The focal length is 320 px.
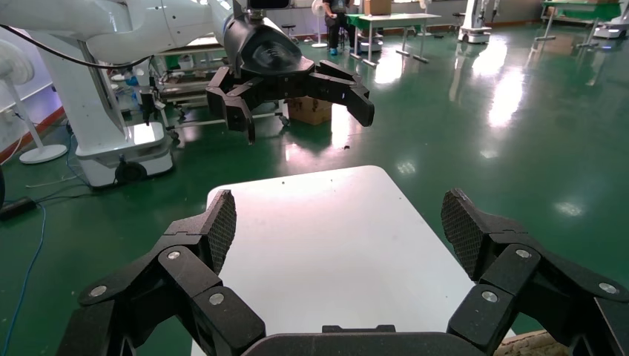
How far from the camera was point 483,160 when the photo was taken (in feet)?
7.41

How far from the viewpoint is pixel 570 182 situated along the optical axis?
2019mm

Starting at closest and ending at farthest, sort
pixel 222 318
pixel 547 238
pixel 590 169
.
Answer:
pixel 222 318, pixel 547 238, pixel 590 169

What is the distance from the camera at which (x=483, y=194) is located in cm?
194.0

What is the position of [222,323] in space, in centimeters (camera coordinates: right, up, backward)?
(-2.2, -3.3, -7.4)

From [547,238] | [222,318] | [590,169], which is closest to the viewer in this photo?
[222,318]

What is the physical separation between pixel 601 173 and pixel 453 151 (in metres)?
0.91

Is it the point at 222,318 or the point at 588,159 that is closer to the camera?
the point at 222,318

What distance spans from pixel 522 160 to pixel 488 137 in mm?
375

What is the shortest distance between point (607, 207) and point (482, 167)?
2.252 ft

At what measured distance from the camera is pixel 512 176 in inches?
82.25

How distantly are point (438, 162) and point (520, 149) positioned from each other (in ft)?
2.23

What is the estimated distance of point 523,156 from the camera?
7.530ft

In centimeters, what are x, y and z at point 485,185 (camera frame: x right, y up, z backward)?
(105.8, -2.0, -202.4)

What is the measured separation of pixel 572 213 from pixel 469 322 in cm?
220.4

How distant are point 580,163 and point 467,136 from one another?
747mm

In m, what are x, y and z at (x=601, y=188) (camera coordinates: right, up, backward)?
(1.730, -0.042, -1.950)

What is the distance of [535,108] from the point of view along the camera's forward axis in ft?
9.79

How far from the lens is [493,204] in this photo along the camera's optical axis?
1.87 m

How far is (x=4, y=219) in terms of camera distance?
1.92 m

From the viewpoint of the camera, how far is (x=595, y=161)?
7.262 feet

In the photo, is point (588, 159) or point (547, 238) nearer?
point (547, 238)

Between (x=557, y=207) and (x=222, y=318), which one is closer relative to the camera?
(x=222, y=318)
